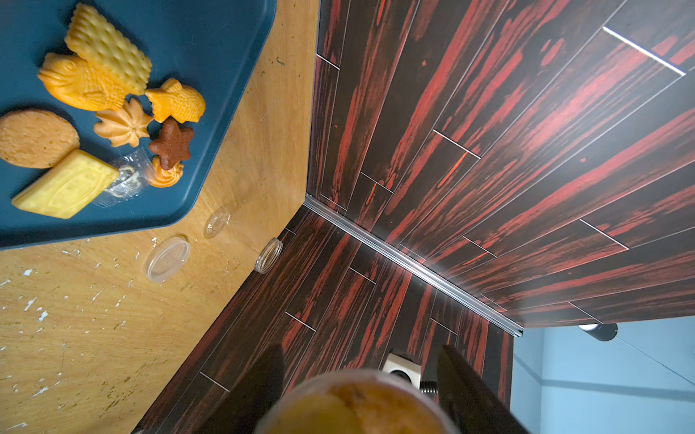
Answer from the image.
Tell me how far into the scene the small crinkled packet located at [123, 180] sits, measured from the camera. Answer in centimeters.
Answer:
22.9 centimeters
Depth to the surface at [276, 204], please. Answer in centimeters.
Answer:
66.7 centimeters
distance from camera to the surface at [348, 33]? Answer in centimeters.
Answer:
43.6 centimeters
Compare the depth of the surface at [462, 396] and the surface at [420, 221]. Which is farther?
Answer:
The surface at [420, 221]
